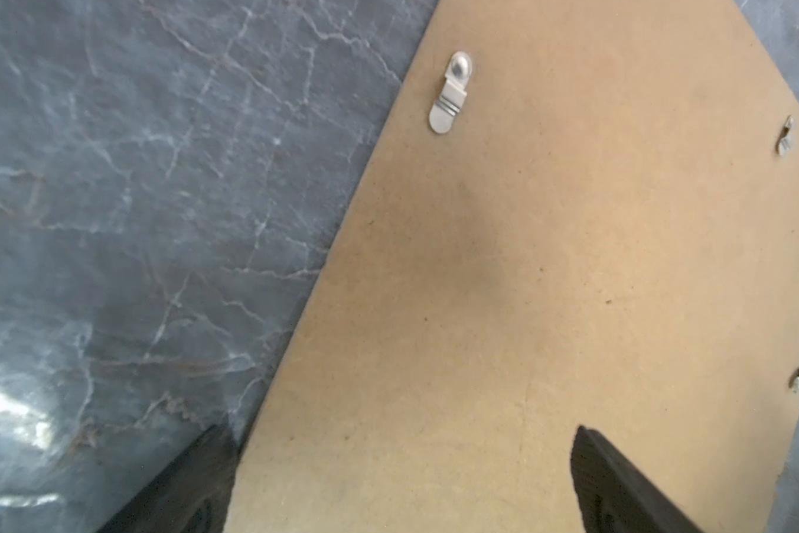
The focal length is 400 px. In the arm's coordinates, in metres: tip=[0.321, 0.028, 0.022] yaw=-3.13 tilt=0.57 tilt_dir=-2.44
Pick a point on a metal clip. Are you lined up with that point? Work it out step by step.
Metal clip: pixel (447, 107)
Where the gripper would land: (364, 404)
Gap right in the image ≈ 0.027 m
Gap up in the image ≈ 0.079 m
Image right, in the arm's axes = (cos(yaw), sin(yaw)) = (cos(-3.13), sin(-3.13)) = (-1.000, -0.012)
Image up, in the arm's axes = (-sin(yaw), cos(yaw)) = (0.012, -1.000)
Move = gap right · image right + gap up · image up = 0.027 · (-1.000, -0.012) + 0.079 · (0.012, -1.000) = (-0.026, -0.079) m
Goal = tip + move = (0.321, 0.028) + (-0.026, -0.079) = (0.295, -0.051) m
Length of the move = √((-0.026)² + (-0.079)²) = 0.083 m
Lined up (within 0.02 m)? 0.083 ≥ 0.02, so no
